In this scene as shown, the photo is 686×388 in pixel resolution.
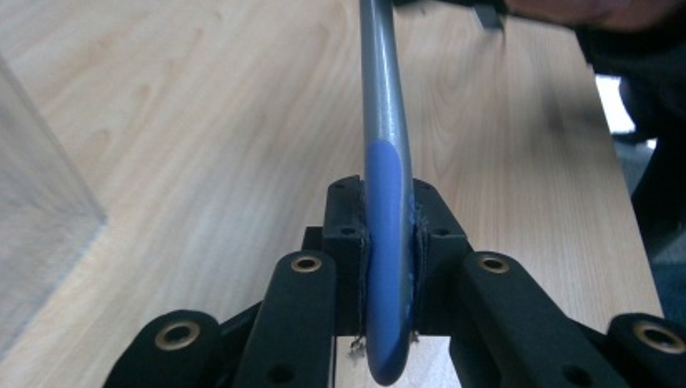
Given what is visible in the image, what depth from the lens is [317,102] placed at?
0.272 metres

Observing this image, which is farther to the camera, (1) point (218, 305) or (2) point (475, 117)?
(2) point (475, 117)

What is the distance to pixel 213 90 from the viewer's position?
27.2 cm

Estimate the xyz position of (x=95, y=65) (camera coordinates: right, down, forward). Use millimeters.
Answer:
(-191, -99, 280)

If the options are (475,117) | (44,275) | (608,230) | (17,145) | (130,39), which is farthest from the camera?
(130,39)

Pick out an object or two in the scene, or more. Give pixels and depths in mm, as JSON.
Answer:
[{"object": "blue-and-grey handle", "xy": [387, 205], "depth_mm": 78}]

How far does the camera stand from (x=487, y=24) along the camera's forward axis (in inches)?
14.31

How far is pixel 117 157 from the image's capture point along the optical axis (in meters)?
0.227

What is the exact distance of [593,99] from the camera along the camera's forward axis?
0.992 feet

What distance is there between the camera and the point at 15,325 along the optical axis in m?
0.159

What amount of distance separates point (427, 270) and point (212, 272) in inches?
5.54

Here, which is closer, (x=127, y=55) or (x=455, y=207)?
(x=455, y=207)

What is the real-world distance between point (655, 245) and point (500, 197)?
280mm

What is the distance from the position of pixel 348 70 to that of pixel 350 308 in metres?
0.254

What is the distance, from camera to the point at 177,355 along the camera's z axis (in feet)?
0.174

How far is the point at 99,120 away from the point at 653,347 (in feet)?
0.966

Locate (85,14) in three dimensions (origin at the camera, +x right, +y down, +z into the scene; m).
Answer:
(-0.229, -0.160, 0.322)

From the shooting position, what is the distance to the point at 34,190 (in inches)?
5.90
